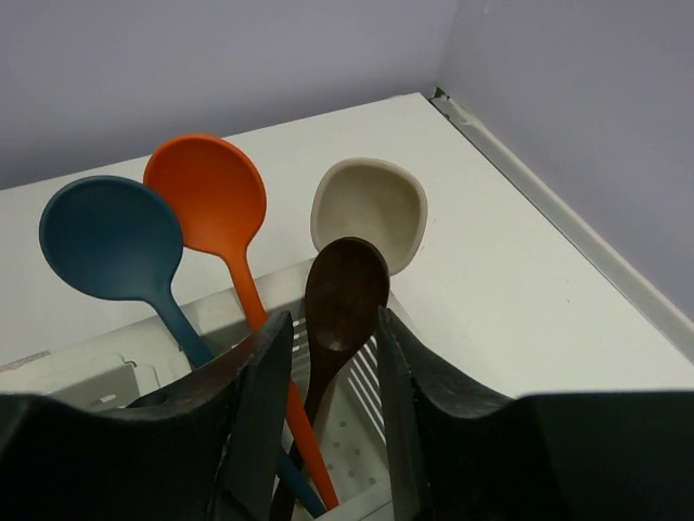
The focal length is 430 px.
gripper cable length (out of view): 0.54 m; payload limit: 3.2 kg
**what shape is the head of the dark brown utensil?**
oval

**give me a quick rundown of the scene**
Several spoon-like utensils in different colours stand in a pale slotted holder on a white surface. Plain greyish-purple walls meet in a corner behind it. Dark gripper fingers come in from the bottom of the frame.

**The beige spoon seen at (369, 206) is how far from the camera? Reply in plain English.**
The camera is 6.8 inches from the beige spoon seen at (369, 206).

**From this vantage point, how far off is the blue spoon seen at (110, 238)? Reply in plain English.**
That's 5.7 inches.

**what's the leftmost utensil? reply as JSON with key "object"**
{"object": "blue spoon"}

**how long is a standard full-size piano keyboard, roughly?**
about 1.2 m

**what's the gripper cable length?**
The gripper cable is 0.54 m long.

